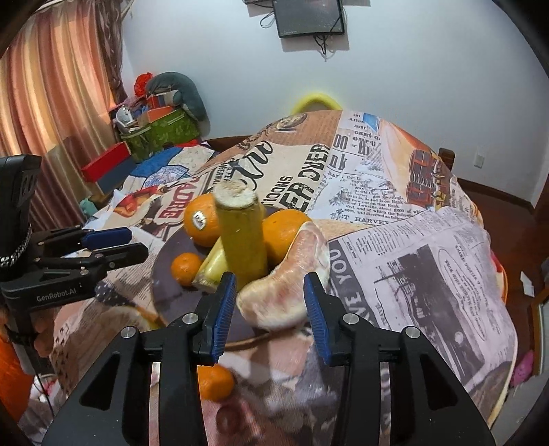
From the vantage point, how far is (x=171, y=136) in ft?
4.486

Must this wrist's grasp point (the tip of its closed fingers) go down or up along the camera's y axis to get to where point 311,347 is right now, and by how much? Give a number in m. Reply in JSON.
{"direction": "down", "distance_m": 0.063}

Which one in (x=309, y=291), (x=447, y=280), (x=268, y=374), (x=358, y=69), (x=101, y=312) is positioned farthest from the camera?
(x=358, y=69)

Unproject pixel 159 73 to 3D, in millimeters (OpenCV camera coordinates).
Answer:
(-967, -1366, 1322)

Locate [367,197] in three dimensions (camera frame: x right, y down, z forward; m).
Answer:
(0.157, -0.048, 0.308)

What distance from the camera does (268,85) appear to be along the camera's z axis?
120.5 centimetres

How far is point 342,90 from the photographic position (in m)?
1.067

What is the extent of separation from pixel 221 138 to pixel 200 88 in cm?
84.2

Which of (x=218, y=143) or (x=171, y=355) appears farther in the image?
(x=218, y=143)

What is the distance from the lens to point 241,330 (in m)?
0.170

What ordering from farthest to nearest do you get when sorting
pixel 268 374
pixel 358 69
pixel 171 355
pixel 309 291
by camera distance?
pixel 358 69 > pixel 268 374 > pixel 309 291 > pixel 171 355

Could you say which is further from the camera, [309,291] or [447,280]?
[447,280]

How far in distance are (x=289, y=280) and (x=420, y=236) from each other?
18.8 cm

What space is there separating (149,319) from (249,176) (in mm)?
313

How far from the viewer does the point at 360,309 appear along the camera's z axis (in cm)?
17.4

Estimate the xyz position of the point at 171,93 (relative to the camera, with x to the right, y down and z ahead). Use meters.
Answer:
(-0.737, -1.023, 1.256)

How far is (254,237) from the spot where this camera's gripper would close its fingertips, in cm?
4.3

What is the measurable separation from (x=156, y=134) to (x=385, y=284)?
1595 mm

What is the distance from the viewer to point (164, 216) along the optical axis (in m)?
0.318

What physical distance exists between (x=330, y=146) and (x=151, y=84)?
5.499 feet

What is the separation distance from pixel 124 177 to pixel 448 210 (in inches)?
50.74

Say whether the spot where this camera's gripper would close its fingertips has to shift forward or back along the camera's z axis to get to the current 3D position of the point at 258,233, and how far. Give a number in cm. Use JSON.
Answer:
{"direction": "forward", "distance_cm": 3.1}

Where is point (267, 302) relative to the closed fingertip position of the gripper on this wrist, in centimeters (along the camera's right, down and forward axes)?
(-0.2, 2.2, 3.1)

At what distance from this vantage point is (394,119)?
1056mm

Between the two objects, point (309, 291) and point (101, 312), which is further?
point (101, 312)

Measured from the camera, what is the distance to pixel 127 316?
176 mm

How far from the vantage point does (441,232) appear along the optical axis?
21.9 centimetres
